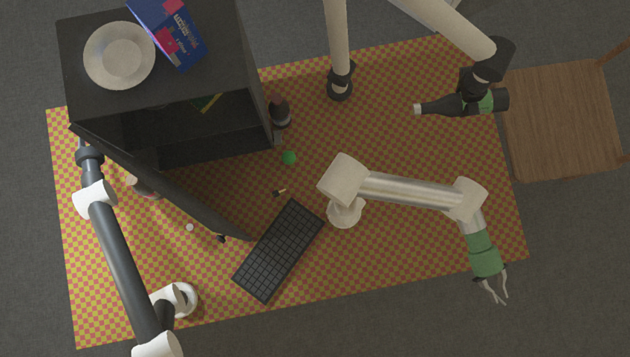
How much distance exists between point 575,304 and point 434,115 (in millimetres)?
1309

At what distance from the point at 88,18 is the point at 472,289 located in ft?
6.378

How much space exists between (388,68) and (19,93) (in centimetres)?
184.2

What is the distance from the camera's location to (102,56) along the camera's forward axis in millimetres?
1083

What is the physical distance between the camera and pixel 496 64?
1.037 meters

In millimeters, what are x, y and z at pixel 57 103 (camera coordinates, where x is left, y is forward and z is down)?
(1212, 2567, -355)

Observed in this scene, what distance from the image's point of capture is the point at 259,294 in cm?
159.3

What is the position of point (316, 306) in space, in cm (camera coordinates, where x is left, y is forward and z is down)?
(-0.5, 242.2, 56.9)

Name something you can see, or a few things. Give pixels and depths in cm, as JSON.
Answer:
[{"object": "bottle", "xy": [457, 105], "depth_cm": 133.3}, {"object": "box", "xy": [171, 30], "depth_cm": 92.2}, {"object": "keyboard", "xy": [278, 251], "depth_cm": 161.4}, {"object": "ball", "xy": [288, 157], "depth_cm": 162.7}]

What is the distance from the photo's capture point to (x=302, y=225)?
5.321 ft

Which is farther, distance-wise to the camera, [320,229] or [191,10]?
[320,229]

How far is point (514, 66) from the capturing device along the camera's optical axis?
2584mm

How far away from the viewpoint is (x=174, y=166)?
166.0 cm

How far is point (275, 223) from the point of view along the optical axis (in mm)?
1623

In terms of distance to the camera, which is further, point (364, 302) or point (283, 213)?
point (364, 302)

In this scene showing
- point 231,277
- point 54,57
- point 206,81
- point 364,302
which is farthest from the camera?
point 54,57

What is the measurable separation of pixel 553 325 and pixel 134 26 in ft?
7.076

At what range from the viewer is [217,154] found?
5.465ft
